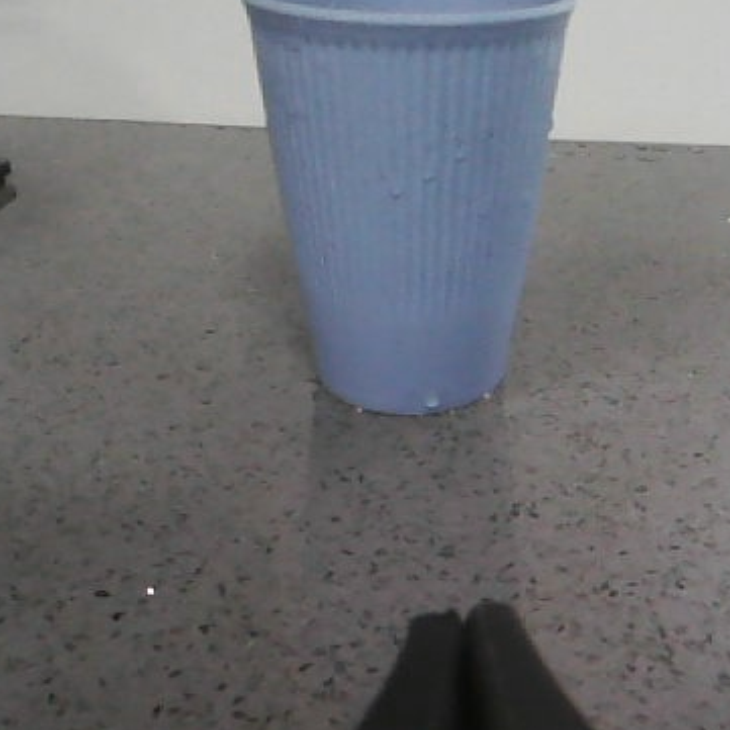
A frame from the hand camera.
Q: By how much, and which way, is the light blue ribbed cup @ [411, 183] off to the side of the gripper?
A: 0.012 metres left
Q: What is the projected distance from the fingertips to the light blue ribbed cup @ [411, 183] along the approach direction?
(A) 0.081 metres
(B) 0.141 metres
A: (B) 0.141 metres
